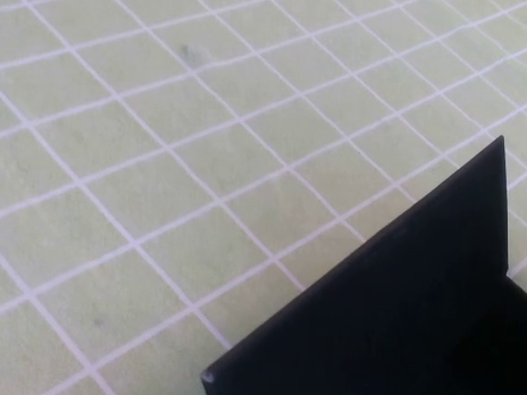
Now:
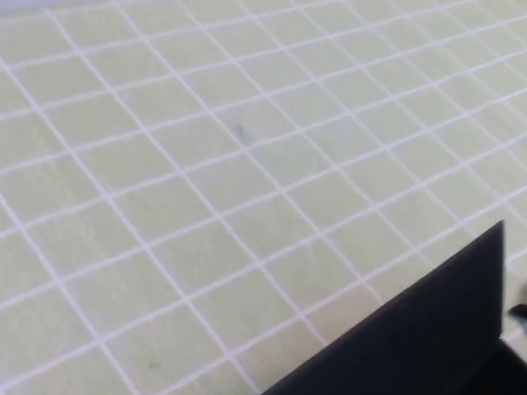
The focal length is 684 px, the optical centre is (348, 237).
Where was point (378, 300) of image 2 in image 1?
[360, 239]
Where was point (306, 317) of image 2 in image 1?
[280, 261]
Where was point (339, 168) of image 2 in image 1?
[303, 95]
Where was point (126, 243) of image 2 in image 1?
[56, 179]
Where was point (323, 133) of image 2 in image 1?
[282, 56]
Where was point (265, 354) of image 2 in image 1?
[234, 305]
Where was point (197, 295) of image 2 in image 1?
[147, 239]
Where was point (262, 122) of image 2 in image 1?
[211, 42]
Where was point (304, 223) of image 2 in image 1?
[269, 155]
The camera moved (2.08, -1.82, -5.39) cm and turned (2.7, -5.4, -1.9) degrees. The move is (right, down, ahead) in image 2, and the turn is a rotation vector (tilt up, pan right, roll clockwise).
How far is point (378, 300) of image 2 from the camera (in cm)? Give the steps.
Same point in image 1: (360, 239)
Lens distortion: small
With the camera's turn undone = (360, 239) rotated by (-2.7, 5.4, 1.9) degrees = (424, 273)
Parallax in x = 424 − 378 = 46 px
Pixels from centre = 424 − 348 = 76 px
Depth = (focal length × move right − pixels from centre × move ahead) / parallax = (684 × 2.08 − 76 × (-5.39)) / 46 = (1422.72 − (-409.64)) / 46 = 1832.36 / 46 = 39.8 cm
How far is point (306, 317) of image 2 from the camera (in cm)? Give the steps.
Same point in image 1: (280, 261)
Lens distortion: small
With the camera's turn undone = (280, 261) rotated by (-2.7, 5.4, 1.9) degrees = (343, 292)
Parallax in x = 343 − 306 = 37 px
Pixels from centre = 343 − 348 = -5 px
Depth = (focal length × move right − pixels from centre × move ahead) / parallax = (684 × 2.08 − (-5) × (-5.39)) / 37 = (1422.72 − 26.95) / 37 = 1395.77 / 37 = 37.7 cm
